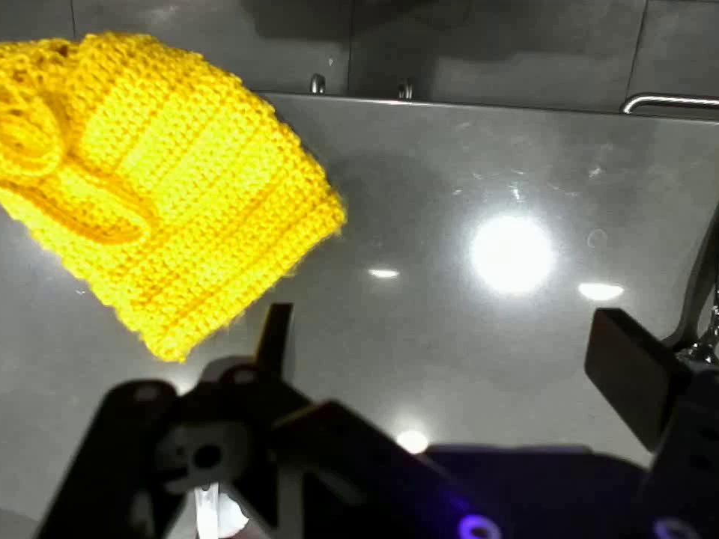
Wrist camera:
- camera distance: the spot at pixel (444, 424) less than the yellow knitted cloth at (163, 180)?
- nope
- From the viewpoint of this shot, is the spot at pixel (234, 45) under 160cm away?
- yep
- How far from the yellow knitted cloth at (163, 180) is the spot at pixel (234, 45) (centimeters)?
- I get 98cm.
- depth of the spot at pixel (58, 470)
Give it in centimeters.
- Close to 44cm.
